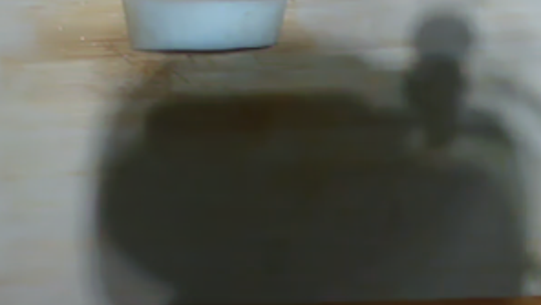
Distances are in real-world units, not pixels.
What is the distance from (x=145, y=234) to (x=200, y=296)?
0.144ft

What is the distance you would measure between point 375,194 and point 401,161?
0.80 inches

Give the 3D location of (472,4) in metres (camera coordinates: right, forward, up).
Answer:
(0.094, 0.400, 0.070)

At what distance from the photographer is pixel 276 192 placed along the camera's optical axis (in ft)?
1.35

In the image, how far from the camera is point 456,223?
0.42 metres

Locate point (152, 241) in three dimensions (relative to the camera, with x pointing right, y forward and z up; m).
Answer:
(-0.060, 0.414, -0.045)

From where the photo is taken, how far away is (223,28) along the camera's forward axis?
1.156ft

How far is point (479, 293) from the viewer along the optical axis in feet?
1.43

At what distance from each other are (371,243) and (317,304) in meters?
0.04

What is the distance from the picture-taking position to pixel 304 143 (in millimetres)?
407

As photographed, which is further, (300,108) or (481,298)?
(481,298)

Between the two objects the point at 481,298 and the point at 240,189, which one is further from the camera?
the point at 481,298

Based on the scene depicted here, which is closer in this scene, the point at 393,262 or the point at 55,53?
the point at 55,53

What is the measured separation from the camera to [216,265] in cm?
42.0

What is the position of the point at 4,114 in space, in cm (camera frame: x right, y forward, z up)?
(-13.0, 39.3, 1.9)

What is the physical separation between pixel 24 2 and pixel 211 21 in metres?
0.10

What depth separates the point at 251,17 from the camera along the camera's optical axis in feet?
1.17

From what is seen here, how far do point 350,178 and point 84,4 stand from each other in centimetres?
15.4

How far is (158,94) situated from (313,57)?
7.7cm

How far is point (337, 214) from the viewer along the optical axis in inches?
16.43

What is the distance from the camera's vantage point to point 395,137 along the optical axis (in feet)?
1.35
